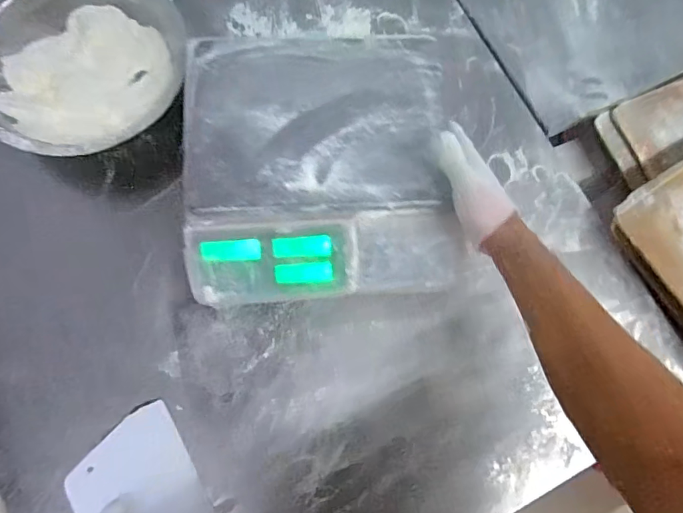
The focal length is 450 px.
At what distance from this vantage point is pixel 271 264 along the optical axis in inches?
21.31

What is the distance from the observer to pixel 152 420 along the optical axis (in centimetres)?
54.0

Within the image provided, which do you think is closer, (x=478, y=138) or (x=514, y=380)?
(x=514, y=380)

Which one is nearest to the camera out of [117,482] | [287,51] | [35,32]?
[117,482]

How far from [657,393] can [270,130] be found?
1.471 ft

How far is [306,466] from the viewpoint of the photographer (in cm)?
55.1

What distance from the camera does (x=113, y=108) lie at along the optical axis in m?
0.64

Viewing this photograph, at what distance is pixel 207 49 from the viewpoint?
1.865 feet

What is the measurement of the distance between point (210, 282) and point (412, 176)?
26.4 centimetres

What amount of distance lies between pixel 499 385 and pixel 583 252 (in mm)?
215

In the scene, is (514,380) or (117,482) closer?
(117,482)

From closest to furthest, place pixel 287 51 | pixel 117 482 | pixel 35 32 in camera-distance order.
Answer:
pixel 117 482 → pixel 287 51 → pixel 35 32

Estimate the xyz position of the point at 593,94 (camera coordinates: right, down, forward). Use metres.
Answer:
(0.388, -0.250, 0.694)

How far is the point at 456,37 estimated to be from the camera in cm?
70.5

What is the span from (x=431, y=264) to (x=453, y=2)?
46.9 cm

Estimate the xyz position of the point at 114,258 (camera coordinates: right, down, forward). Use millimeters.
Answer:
(-301, 2, 596)

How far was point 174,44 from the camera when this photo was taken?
61.6cm

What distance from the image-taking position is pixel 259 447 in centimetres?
55.1

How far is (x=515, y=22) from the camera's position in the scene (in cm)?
71.3

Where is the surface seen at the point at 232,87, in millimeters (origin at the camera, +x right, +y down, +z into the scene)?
(-130, -202, 538)

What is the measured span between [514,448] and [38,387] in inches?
23.44

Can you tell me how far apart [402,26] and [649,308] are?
0.55 m

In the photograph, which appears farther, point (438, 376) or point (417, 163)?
point (438, 376)
